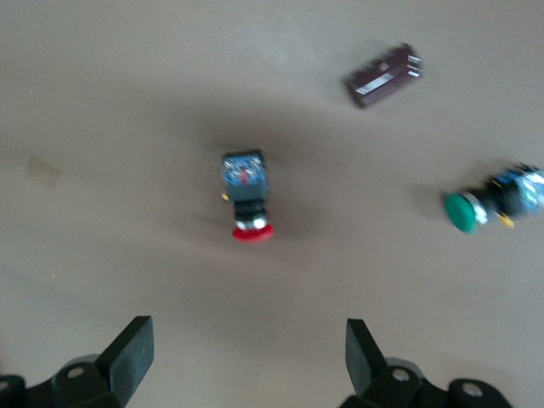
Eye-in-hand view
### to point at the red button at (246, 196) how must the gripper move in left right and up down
left 0.012 metres, up 0.053 metres

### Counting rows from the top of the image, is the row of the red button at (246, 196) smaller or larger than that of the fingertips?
smaller

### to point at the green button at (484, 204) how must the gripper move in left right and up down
right 0.195 metres, up 0.046 metres

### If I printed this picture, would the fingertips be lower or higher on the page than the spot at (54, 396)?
higher

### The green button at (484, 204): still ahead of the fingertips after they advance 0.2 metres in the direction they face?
no

